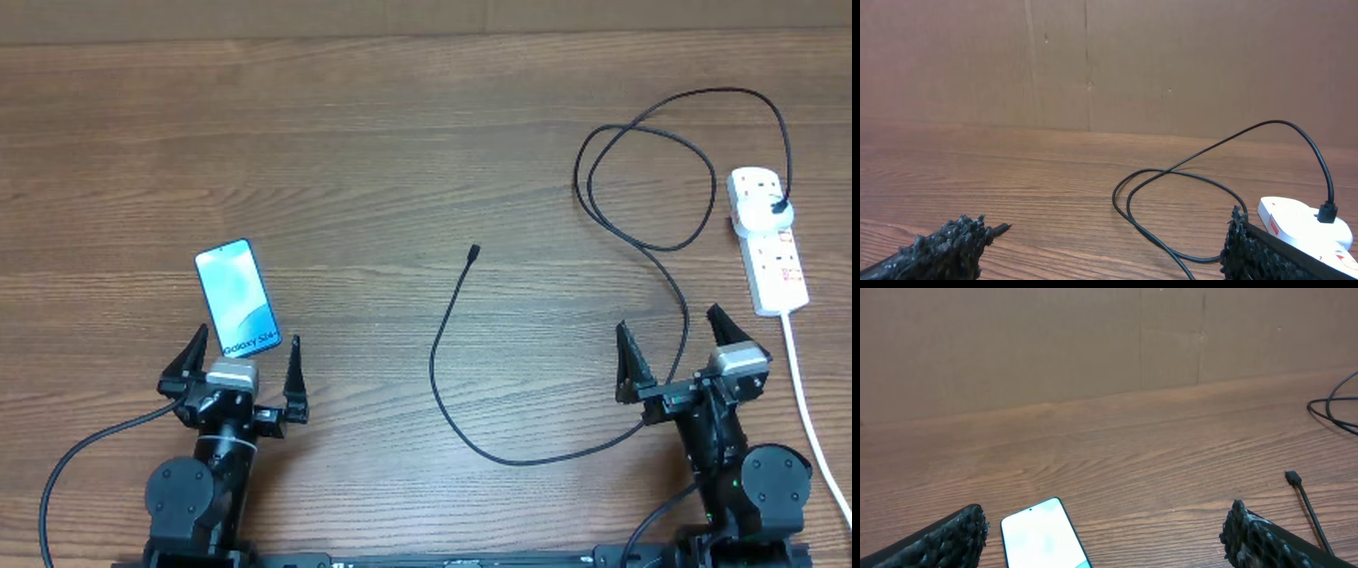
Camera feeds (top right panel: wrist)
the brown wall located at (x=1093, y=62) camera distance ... 0.596 m
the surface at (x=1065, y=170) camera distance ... 0.488 m
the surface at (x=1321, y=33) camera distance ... 0.488 m
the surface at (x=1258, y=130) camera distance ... 0.585 m
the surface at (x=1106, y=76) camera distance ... 0.602 m
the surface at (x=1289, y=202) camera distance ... 0.350 m
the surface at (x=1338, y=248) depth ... 0.254 m
